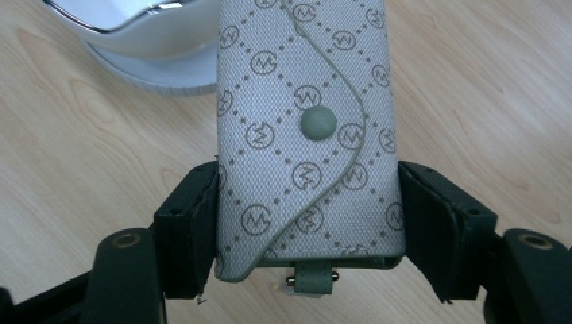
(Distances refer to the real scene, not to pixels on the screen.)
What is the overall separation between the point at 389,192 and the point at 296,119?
0.114ft

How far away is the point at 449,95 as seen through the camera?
0.906 feet

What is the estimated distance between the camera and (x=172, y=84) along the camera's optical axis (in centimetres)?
22.0

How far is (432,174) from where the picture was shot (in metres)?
0.085

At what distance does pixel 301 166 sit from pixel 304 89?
0.023m

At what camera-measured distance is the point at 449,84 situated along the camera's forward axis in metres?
0.278

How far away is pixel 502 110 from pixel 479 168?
0.068 m

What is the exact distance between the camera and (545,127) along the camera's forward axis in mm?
287

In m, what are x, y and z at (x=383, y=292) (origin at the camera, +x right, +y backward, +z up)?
(0.076, -0.227, -0.102)

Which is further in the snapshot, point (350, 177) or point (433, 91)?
point (433, 91)

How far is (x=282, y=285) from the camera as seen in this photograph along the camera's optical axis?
0.710 feet

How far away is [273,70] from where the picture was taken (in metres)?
0.088

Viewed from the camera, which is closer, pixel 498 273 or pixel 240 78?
pixel 498 273

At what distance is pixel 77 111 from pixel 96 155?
0.124ft

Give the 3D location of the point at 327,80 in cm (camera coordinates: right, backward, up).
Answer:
(1.3, -8.8, 2.4)

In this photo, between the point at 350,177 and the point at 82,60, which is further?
the point at 82,60

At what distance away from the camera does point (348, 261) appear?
8.4 cm
